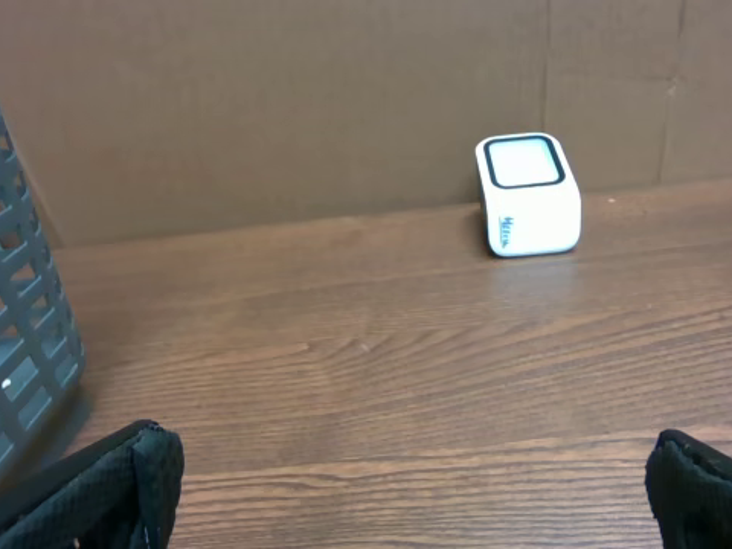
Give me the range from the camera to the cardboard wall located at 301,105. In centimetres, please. 58.3 centimetres
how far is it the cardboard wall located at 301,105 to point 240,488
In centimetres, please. 43.1 centimetres
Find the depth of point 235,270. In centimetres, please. 53.4 centimetres
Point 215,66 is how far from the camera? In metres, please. 0.568 metres
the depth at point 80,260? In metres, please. 0.622 metres
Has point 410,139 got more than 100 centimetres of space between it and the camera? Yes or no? no
